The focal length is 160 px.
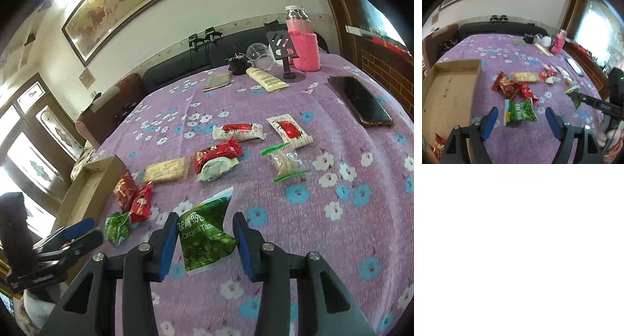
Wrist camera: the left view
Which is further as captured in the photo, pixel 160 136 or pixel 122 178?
pixel 160 136

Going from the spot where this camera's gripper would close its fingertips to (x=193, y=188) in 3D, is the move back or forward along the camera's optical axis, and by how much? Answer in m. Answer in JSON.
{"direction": "forward", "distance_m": 0.077}

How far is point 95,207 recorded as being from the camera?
0.817ft

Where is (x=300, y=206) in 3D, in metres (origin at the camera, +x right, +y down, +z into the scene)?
(0.091, 0.031, 0.132)

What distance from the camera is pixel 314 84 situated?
0.762ft

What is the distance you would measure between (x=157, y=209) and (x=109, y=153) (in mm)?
331

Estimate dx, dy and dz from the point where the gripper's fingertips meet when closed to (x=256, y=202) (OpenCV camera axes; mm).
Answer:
(51, -8, 28)

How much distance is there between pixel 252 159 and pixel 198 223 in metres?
0.121

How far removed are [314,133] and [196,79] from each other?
20.14 inches

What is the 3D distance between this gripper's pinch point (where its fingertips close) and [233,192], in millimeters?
58

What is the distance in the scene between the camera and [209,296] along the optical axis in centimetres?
11.4

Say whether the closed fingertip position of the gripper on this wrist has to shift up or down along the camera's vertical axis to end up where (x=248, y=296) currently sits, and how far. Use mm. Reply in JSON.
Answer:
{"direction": "down", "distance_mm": 67}

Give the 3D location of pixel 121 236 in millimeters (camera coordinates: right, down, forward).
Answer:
(-113, 82, 177)

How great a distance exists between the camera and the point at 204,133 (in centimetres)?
27.2

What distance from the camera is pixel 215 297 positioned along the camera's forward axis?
0.111 meters

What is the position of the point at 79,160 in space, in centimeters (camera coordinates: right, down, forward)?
(-225.1, -25.8, 214.9)

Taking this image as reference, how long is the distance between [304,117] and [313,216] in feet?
0.507

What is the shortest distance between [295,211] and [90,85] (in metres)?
2.935

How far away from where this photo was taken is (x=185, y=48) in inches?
50.02

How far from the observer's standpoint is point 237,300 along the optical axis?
103 mm

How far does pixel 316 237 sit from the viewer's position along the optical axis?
4.22 inches

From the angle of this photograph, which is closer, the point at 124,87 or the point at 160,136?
the point at 160,136

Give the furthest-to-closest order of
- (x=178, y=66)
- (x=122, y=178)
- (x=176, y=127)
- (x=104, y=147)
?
1. (x=178, y=66)
2. (x=104, y=147)
3. (x=176, y=127)
4. (x=122, y=178)

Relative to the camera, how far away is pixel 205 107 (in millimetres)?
334

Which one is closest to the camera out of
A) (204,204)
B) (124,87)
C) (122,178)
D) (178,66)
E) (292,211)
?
(204,204)

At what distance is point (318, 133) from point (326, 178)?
0.235 ft
